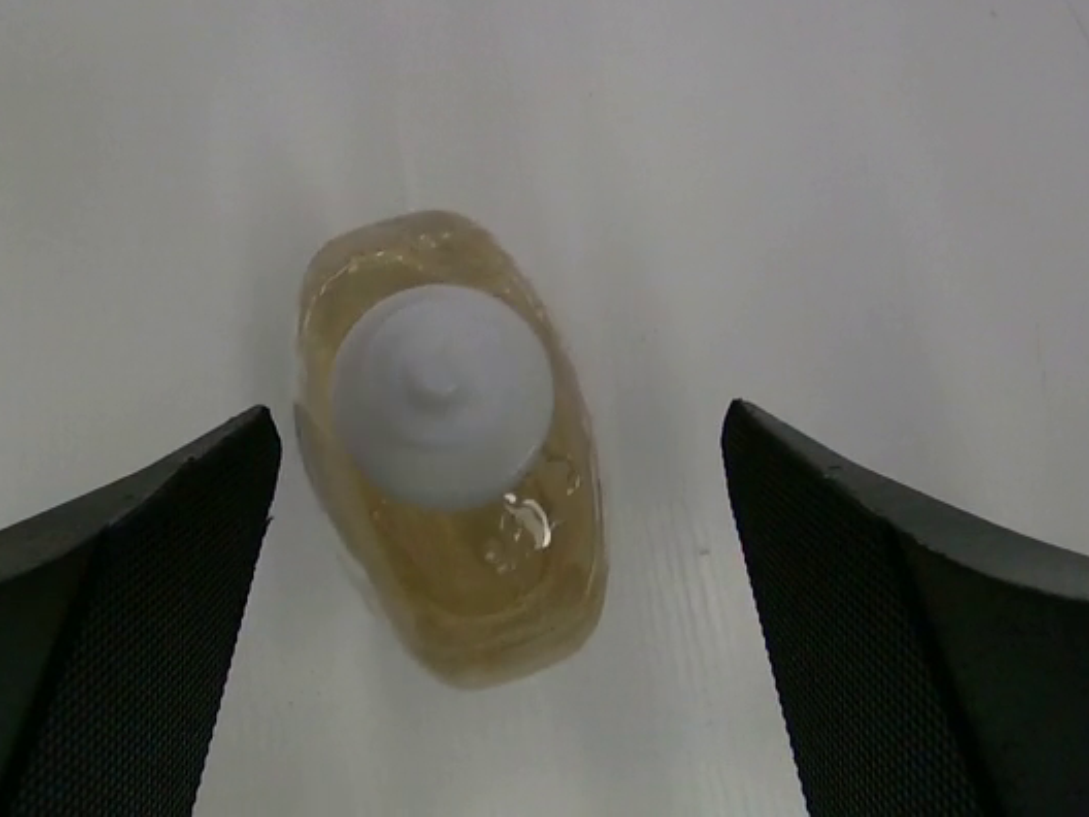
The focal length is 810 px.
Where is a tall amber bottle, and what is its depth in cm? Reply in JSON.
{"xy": [440, 409], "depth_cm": 10.6}
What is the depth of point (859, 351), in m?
0.299
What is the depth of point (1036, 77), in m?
0.333
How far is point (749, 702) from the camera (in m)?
0.267
